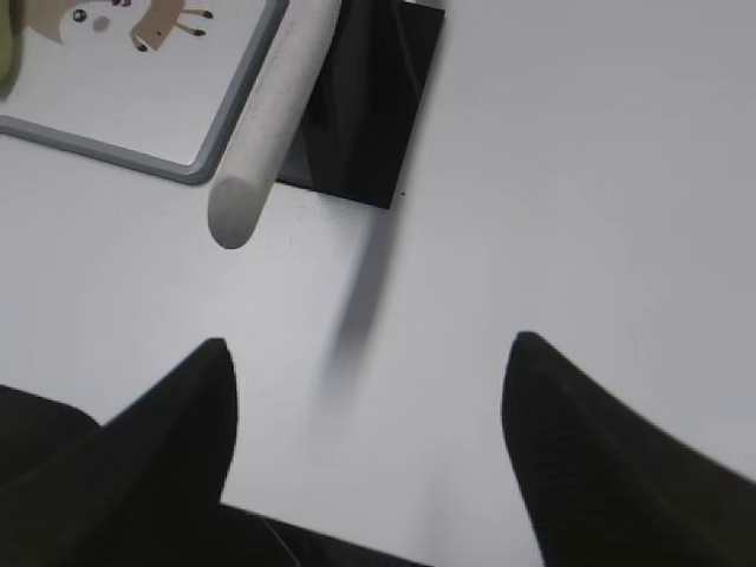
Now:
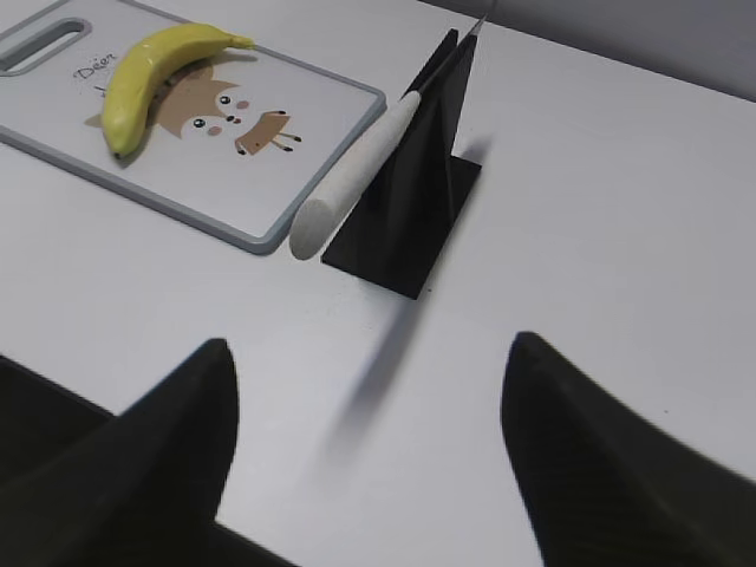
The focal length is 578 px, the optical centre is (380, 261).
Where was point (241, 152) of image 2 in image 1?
[141, 49]
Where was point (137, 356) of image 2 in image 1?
[84, 338]
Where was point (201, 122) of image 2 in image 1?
[82, 13]
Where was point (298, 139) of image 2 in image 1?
[208, 15]
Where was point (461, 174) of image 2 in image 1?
[419, 33]
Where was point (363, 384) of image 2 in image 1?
[344, 323]
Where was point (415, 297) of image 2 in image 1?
[387, 206]
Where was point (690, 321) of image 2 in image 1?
[705, 176]
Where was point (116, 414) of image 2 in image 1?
[78, 409]
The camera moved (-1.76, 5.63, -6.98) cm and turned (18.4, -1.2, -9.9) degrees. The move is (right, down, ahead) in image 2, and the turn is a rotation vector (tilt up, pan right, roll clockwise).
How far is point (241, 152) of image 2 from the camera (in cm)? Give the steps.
Same point in image 1: (141, 49)
Lens distortion: small
Without the rotation = (141, 49) rotated by (-18.4, 1.2, 9.9) degrees = (193, 210)
Parallax in y = 210 - 152 = 58 px
Pixels from centre = 210 - 261 = -51 px
Depth = (focal length × move down - pixels from centre × move ahead) / parallax = (578 × 5.63 - (-51) × (-6.98)) / 58 = (3254.14 - 355.98) / 58 = 2898.16 / 58 = 50.0 cm
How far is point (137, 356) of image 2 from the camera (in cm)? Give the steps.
Same point in image 1: (84, 338)
Lens distortion: small
Without the rotation = (84, 338) rotated by (-18.4, 1.2, 9.9) degrees = (49, 482)
Parallax in y = 482 - 356 = 126 px
Pixels from centre = 482 - 261 = 221 px
Depth = (focal length × move down - pixels from centre × move ahead) / parallax = (578 × 5.63 - 221 × (-6.98)) / 126 = (3254.14 - (-1542.58)) / 126 = 4796.72 / 126 = 38.1 cm
